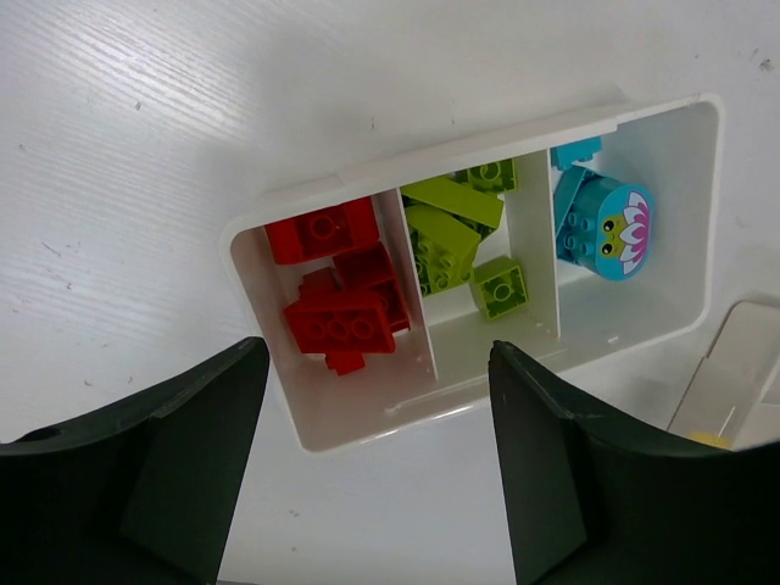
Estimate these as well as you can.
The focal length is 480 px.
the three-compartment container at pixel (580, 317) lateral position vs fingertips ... Right 137 mm
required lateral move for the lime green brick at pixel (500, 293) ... Right
